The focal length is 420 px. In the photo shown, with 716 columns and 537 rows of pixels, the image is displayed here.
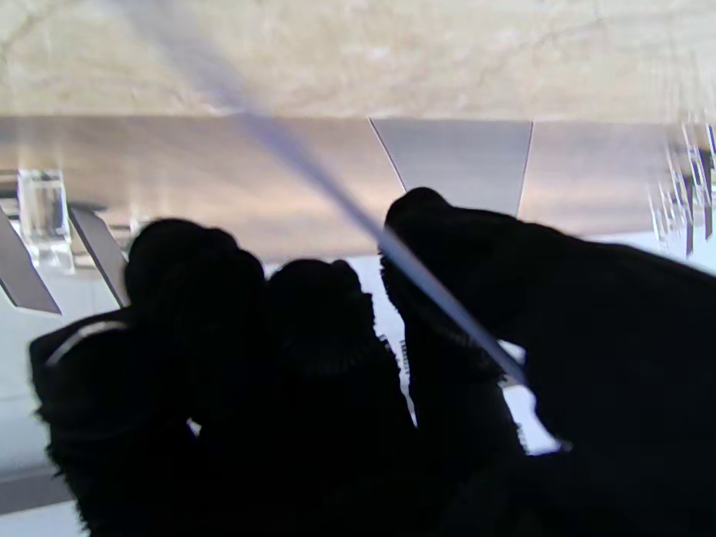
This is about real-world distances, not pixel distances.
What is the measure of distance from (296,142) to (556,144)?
32.2 centimetres

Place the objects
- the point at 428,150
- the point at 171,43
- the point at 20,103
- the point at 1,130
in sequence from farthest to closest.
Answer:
1. the point at 428,150
2. the point at 1,130
3. the point at 20,103
4. the point at 171,43

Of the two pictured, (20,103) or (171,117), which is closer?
(20,103)

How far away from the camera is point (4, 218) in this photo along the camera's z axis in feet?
1.131

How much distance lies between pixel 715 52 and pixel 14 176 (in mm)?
556

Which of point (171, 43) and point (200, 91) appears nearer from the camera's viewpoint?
point (171, 43)

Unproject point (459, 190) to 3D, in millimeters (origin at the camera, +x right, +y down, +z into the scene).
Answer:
(113, -87, 462)

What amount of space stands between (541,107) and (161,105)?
0.329 m

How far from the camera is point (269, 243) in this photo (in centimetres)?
40.2

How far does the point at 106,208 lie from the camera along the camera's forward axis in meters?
0.363

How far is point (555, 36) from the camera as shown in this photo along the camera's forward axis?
26.2 centimetres

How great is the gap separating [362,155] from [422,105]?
86 mm

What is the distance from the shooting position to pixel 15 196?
34.8cm

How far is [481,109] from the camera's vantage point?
38.0 centimetres

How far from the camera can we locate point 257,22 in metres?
0.226

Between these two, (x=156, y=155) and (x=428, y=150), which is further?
(x=428, y=150)

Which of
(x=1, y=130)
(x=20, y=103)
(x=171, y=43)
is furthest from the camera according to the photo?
(x=1, y=130)

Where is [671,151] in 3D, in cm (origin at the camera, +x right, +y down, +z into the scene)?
(45.5, -17.0, 59.1)

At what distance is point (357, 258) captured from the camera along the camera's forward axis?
0.430 metres

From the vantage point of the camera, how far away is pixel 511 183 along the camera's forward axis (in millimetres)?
486

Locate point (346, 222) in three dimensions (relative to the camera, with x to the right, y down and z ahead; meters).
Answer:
(-0.011, -0.047, 0.426)

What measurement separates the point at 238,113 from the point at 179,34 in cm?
11.9
